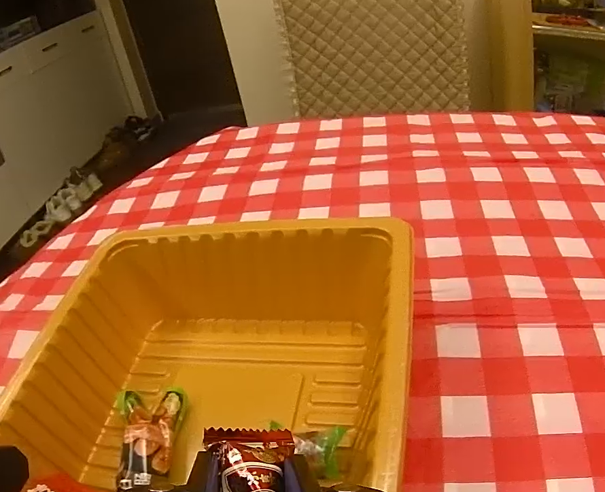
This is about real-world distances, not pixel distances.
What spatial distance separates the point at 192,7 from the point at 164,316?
3.00 m

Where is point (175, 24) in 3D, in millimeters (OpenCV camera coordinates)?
(-758, -1444, 2960)

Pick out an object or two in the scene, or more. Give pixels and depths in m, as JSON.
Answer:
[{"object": "green-edged stick pack", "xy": [150, 438], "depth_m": 0.253}, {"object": "dark red candy packet", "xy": [248, 486], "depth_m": 0.119}, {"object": "gold plastic tray", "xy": [394, 309], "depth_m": 0.252}]

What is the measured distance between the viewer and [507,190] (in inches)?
17.94

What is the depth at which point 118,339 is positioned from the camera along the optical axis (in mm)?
331

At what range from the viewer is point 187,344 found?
345 millimetres

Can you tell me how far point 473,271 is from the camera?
14.47 inches

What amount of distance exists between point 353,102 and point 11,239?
1.73m

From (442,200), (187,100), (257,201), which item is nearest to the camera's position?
(442,200)

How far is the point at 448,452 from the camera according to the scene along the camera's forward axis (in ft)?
0.81

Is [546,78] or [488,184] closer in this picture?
[488,184]

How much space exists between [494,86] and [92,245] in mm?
1147

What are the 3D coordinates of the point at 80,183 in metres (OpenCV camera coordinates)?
(-1.135, -0.361, 2.464)

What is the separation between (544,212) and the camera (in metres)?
0.42

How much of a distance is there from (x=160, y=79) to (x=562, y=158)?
124.08 inches

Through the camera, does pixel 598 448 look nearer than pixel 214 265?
Yes

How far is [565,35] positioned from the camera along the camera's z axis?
883mm

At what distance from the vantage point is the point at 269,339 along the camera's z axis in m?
0.34
